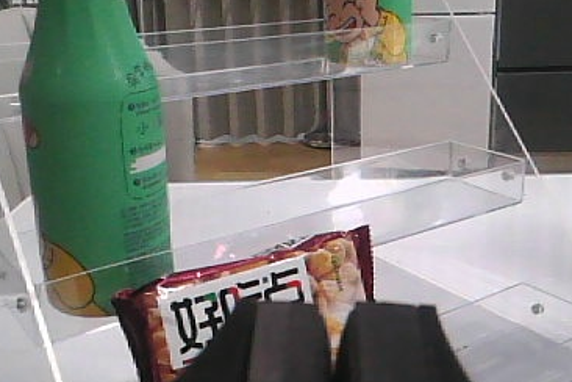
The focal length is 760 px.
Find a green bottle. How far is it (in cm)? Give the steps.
Pixel: (91, 107)
Opposite edges: (20, 102), (157, 88)
Apparent span = sqrt((157 - 20)^2 + (102 - 88)^2) = 138 px
True span: about 6.2 cm
Distance from the camera = focal length * true span / apparent span = 760 * 6.2 / 138 = 34.1 cm
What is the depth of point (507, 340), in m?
0.56
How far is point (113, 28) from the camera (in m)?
0.36
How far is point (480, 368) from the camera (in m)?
0.52
